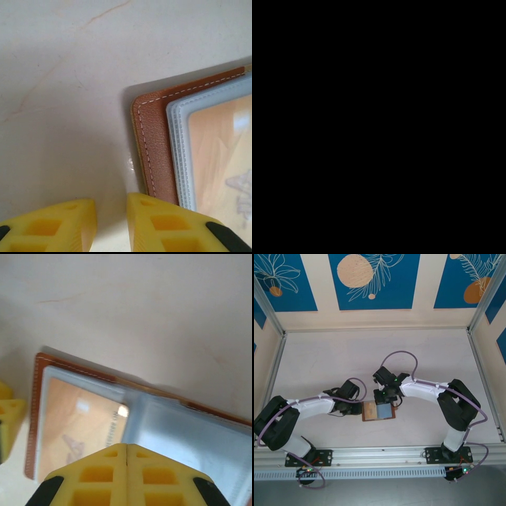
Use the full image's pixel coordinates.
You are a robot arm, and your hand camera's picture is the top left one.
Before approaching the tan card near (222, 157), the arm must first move 2.2 inches to the right and 0.6 inches up.
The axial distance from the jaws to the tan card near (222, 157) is 0.5 inches.
